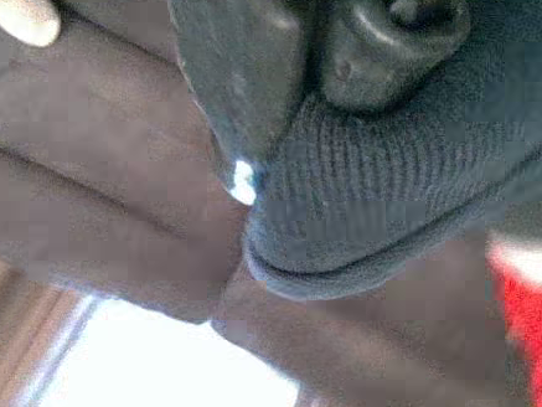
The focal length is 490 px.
1. Which of the knitted cloth at [416, 160] and the spot at [107, 256] is at the front, depth-wise?
the knitted cloth at [416, 160]
2. How far is the spot at [72, 250] from me, looking through this camera?
85.4 cm
3. How far is the spot at [53, 271] located from the knitted cloth at [416, 160]?
90.4 cm
4. Which is more close to camera, the spot at [53, 271] or the spot at [309, 238]?
the spot at [309, 238]
5. What is the depth value of the spot at [373, 60]?
6.0 cm
6. How far is the spot at [159, 362] from me, looking through this camera?
108.3 cm
7. From the camera, how far is the spot at [429, 350]?
89.8 cm
8. need distance the spot at [72, 250] to the spot at [107, 256]
6.1 cm
